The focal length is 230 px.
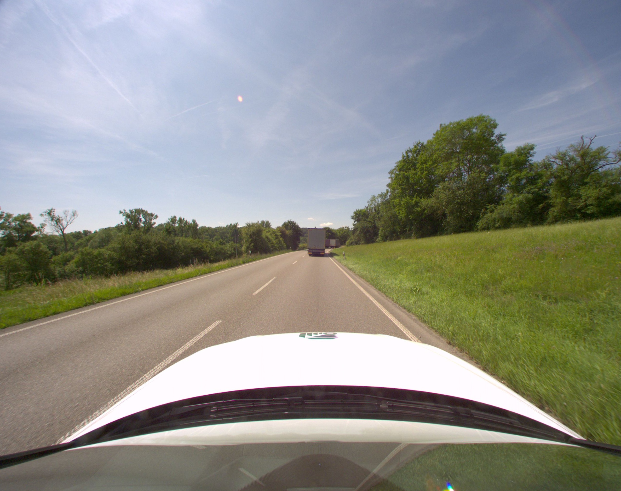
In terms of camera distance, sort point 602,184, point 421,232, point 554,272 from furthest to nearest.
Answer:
point 421,232 > point 602,184 > point 554,272

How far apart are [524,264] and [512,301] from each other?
10.4ft

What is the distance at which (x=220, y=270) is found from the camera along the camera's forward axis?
14630 millimetres

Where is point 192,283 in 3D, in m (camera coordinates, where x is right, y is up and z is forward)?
(-5.09, -1.60, 9.62)

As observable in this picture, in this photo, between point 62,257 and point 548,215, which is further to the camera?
point 62,257

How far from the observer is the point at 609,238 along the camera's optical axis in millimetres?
7703

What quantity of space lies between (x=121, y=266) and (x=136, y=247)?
12.3 feet

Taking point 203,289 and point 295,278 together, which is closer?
point 203,289

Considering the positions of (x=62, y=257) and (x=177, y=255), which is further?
(x=177, y=255)

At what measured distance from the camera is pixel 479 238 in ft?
50.6

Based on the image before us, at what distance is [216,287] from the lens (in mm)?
8705

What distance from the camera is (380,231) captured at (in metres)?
62.2

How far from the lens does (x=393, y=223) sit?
5460cm

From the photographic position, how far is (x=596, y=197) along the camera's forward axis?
18.5 m

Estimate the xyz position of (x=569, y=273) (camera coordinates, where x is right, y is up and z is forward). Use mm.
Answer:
(6561, -739, 5980)

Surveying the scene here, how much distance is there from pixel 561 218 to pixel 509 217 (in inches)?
195

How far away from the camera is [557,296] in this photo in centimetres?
516

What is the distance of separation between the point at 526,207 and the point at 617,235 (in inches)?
796

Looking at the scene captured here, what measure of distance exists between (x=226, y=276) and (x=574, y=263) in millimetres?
12919

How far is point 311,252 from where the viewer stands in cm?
3253

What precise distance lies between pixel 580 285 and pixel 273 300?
747cm

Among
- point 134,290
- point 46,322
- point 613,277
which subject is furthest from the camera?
point 134,290

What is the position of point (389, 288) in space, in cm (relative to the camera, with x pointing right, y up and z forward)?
(238, -139, 742)
